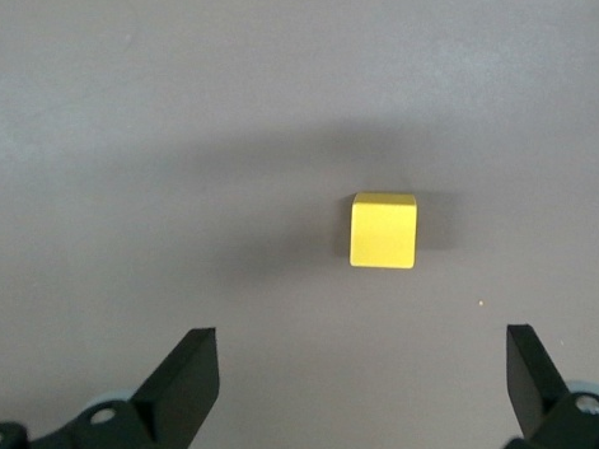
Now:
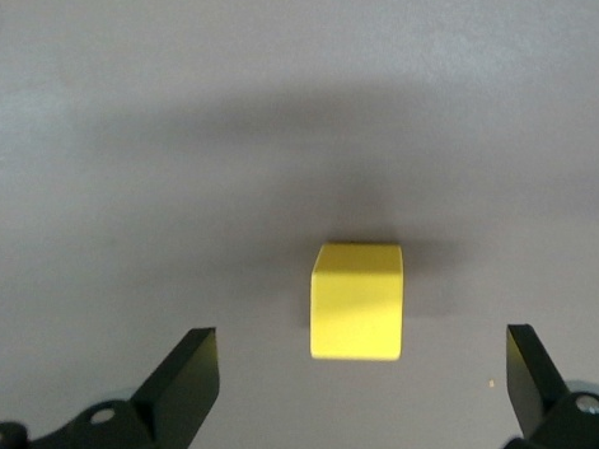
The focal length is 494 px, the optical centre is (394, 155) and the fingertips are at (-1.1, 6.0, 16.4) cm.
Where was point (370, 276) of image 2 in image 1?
[394, 206]
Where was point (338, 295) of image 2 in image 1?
[371, 220]
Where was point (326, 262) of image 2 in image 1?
[361, 200]
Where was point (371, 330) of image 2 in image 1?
[394, 245]
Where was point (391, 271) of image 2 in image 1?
[408, 204]
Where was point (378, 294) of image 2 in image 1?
[399, 220]
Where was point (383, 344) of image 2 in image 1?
[402, 256]
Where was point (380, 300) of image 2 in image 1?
[400, 225]
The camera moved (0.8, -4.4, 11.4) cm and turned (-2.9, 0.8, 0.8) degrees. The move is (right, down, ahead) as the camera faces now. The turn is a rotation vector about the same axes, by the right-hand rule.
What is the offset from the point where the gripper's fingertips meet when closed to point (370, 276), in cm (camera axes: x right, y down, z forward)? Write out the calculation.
Same point in image 1: (394, 206)
Lens distortion: small
Corrected for the turn = (394, 206) rotated by (2.9, -0.8, -0.8) degrees = (388, 181)
Disparity in y = 181 − 276 = -95 px
Pixels from centre = 181 − 155 = 26 px
Depth = (focal length × move down − pixels from centre × move ahead) ÷ disparity = (494 × (-4.4) − 26 × 11.4) ÷ (-95) = (-2173.6 − 296.4) ÷ (-95) = -2470 ÷ (-95) = 26.0 cm
Right of the camera = (x − centre x) × depth ÷ focal length = (370 − 394) × 26.0 ÷ 494 = -1.3 cm
Down from the camera = (y − centre y) × depth ÷ focal length = (276 − 155) × 26.0 ÷ 494 = 6.4 cm
From the fingertips = (right, down, depth) − fingertips = (-1.3, 6.4, 26.0) − (-1.1, 6.0, 16.4) = (-0.2, 0.4, 9.6) cm
Between the fingers? no
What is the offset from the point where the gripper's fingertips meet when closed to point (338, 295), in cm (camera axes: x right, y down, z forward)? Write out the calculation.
Same point in image 1: (371, 220)
Lens distortion: small
Corrected for the turn = (371, 220) rotated by (2.9, -0.8, -0.8) degrees = (365, 195)
Disparity in y = 195 − 295 = -100 px
Pixels from centre = 195 − 155 = 40 px
Depth = (focal length × move down − pixels from centre × move ahead) ÷ disparity = (494 × (-4.4) − 40 × 11.4) ÷ (-100) = (-2173.6 − 456) ÷ (-100) = -2629.6 ÷ (-100) = 26.3 cm
Right of the camera = (x − centre x) × depth ÷ focal length = (338 − 394) × 26.3 ÷ 494 = -3.0 cm
Down from the camera = (y − centre y) × depth ÷ focal length = (295 − 155) × 26.3 ÷ 494 = 7.5 cm
From the fingertips = (right, down, depth) − fingertips = (-3.0, 7.5, 26.3) − (-1.1, 6.0, 16.4) = (-1.9, 1.5, 9.9) cm
Between the fingers? no
